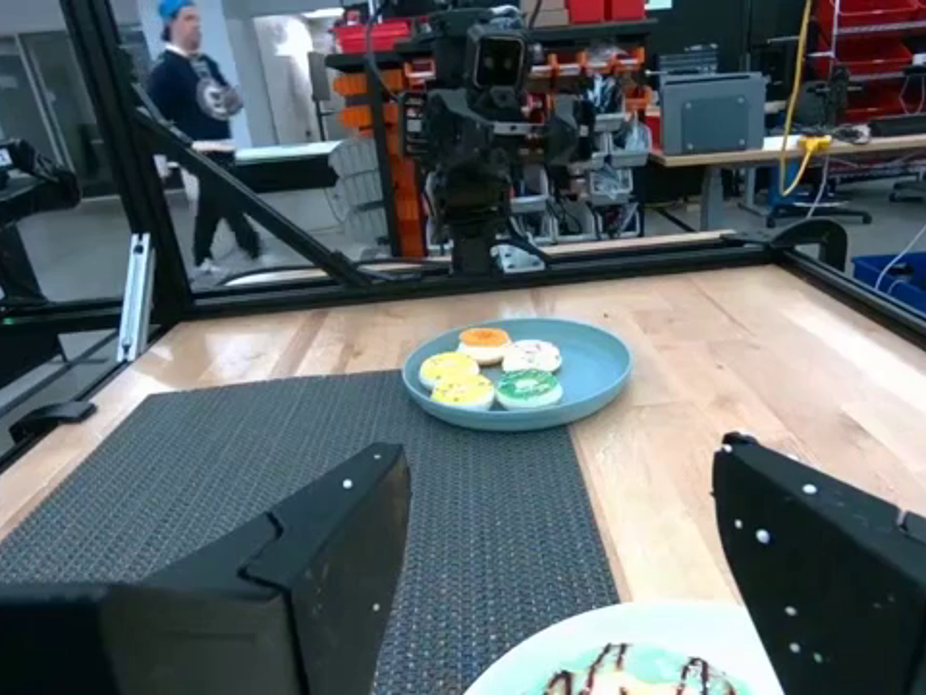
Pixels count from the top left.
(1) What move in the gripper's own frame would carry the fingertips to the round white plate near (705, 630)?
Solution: Right 0.069 m; down 0.135 m; forward 0.098 m
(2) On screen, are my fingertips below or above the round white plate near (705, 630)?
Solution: Above
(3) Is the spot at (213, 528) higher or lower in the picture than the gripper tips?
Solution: Lower
